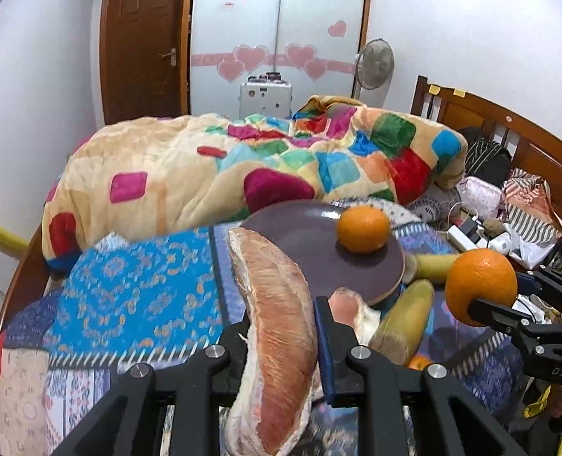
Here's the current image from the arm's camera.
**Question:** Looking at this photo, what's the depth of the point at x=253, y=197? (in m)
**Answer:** 0.491

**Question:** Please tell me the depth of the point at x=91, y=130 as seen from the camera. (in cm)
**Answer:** 184.9

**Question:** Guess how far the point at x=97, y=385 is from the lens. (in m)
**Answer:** 0.141

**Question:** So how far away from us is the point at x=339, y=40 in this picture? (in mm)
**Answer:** 1719

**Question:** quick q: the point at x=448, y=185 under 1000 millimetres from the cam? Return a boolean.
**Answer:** true

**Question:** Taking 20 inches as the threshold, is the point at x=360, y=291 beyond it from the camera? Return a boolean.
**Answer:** false

